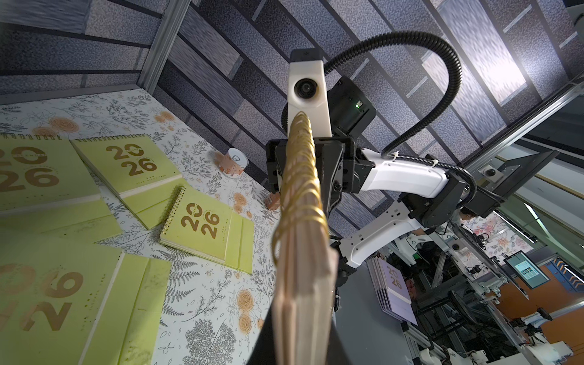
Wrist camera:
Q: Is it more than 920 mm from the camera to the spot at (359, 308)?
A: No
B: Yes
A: A: No
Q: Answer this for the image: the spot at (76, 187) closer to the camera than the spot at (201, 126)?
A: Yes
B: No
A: A: Yes
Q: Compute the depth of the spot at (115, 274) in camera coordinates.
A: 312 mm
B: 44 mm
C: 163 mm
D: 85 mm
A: A: 312 mm
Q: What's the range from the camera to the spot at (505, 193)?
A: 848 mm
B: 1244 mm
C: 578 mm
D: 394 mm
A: C: 578 mm
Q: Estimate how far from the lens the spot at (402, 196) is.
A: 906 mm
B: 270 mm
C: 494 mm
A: C: 494 mm
